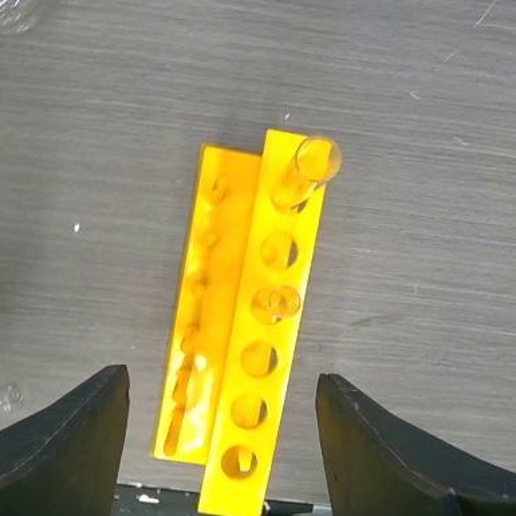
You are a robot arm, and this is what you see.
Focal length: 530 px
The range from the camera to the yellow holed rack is 30.0 cm.
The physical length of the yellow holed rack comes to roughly 22.6 cm.
